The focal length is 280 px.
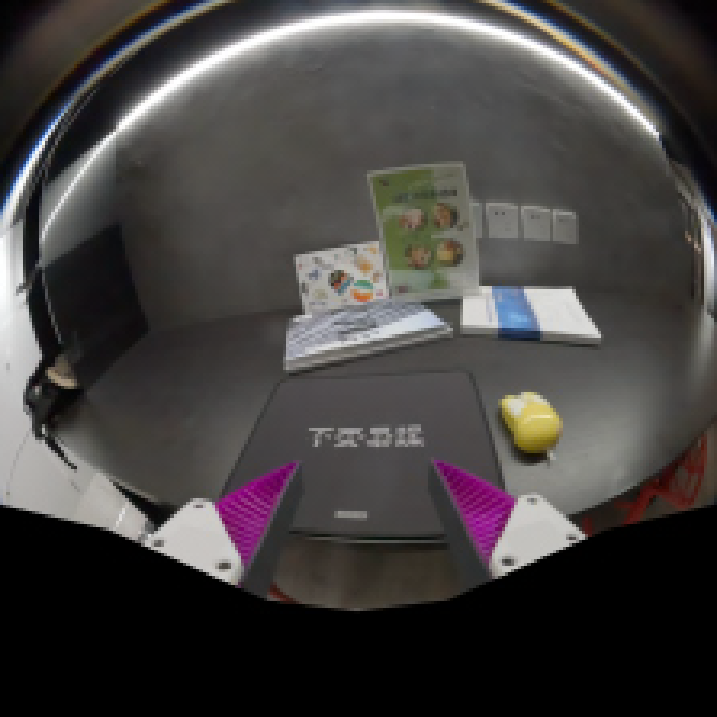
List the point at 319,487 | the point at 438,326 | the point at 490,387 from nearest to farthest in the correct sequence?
1. the point at 319,487
2. the point at 490,387
3. the point at 438,326

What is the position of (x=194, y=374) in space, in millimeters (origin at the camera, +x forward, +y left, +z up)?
(523, 347, -35)

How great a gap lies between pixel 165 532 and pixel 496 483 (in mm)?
274

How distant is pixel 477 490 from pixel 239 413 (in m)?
0.373

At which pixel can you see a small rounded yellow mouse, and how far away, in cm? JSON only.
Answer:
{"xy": [532, 422], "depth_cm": 25.0}

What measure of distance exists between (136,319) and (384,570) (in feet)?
5.150

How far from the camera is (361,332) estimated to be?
0.536 metres

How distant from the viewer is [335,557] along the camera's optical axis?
3.460 ft

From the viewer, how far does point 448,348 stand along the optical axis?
0.467m

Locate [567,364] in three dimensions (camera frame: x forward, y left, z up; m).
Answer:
(0.368, -0.344, -0.011)

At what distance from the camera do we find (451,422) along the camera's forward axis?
0.318 meters

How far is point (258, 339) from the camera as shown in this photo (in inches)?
24.30

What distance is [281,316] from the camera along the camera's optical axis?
713mm

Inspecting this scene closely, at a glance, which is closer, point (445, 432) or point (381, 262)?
point (445, 432)

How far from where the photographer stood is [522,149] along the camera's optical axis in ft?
1.475

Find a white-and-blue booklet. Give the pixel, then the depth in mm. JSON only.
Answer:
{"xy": [528, 313], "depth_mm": 487}

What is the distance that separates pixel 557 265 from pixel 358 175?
57.6cm

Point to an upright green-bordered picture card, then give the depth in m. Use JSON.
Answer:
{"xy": [419, 217], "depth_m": 0.535}

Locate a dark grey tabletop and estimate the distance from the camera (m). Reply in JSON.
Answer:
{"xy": [191, 377], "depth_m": 0.514}

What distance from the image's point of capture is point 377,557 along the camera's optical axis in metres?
1.033

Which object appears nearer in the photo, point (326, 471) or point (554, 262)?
point (326, 471)
